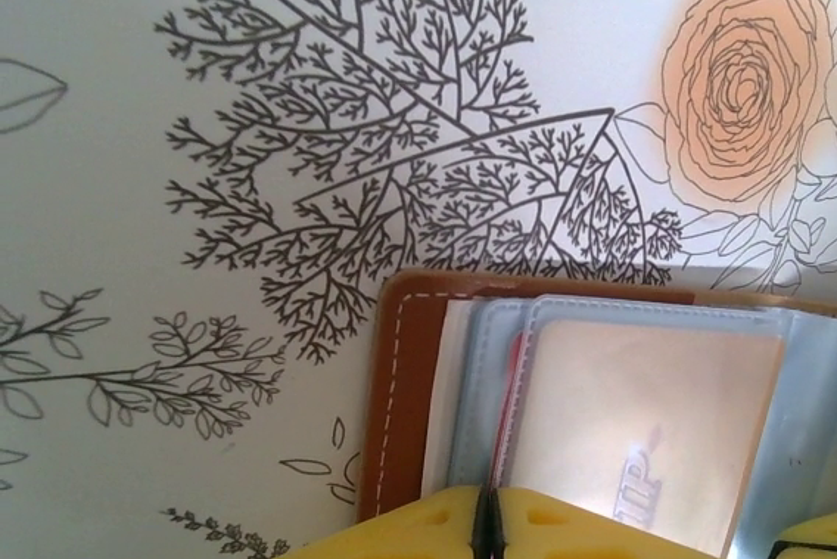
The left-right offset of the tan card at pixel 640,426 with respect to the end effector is 3 cm right.
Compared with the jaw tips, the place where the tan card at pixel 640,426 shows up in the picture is higher.
